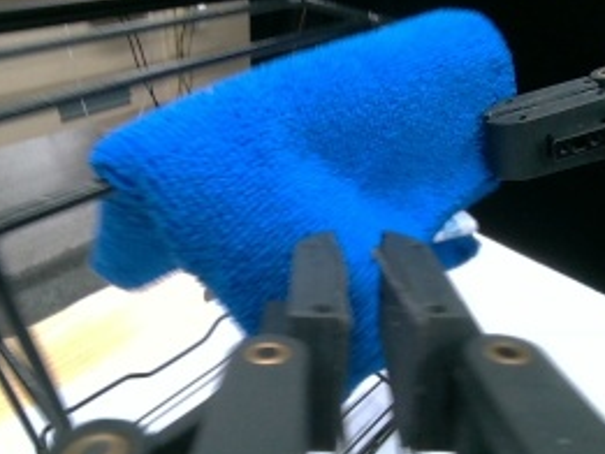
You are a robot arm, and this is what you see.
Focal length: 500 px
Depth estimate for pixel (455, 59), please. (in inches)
Approximately 6.9 inches
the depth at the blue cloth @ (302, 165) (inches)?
Approximately 5.6 inches
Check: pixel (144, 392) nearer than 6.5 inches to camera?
No
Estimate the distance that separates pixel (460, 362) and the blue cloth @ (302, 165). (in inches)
Approximately 3.3 inches
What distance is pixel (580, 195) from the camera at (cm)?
Approximately 114.6 centimeters
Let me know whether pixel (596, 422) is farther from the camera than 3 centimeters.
Yes
